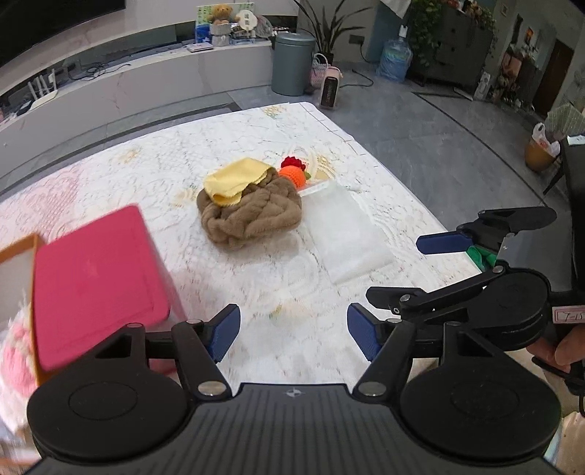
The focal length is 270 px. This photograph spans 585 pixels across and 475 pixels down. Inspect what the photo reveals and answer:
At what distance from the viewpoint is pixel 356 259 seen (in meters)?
0.34

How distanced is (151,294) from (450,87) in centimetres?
346.1

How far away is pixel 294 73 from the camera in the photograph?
55.79 inches

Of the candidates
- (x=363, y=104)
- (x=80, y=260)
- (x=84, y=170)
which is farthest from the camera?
(x=363, y=104)

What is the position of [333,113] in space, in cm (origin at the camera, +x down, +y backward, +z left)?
(-76.3, -142.7, -23.5)

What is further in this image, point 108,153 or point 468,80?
point 468,80

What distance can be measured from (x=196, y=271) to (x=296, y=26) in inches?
81.12

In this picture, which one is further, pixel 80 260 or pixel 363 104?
pixel 363 104

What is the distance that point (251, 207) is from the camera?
0.962 feet

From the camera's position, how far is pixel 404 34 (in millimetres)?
1717

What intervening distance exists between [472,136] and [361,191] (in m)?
1.85

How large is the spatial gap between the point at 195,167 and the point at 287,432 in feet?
1.43

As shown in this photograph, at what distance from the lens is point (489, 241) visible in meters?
0.16

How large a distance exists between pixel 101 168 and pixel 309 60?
1.46 metres

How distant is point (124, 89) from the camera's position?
3.789 ft

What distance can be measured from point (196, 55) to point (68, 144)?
93.7 cm

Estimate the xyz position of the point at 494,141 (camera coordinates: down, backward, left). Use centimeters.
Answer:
(-84.8, -164.8, -163.3)

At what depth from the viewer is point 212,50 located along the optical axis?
1.26m

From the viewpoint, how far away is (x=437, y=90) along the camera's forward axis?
2163mm

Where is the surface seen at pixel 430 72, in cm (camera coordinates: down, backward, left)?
(-167.6, -199.4, -132.4)

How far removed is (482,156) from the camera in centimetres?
141.7

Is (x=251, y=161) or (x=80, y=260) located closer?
(x=80, y=260)

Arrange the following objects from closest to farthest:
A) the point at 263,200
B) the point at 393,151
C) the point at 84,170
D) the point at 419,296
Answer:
the point at 419,296 → the point at 263,200 → the point at 84,170 → the point at 393,151
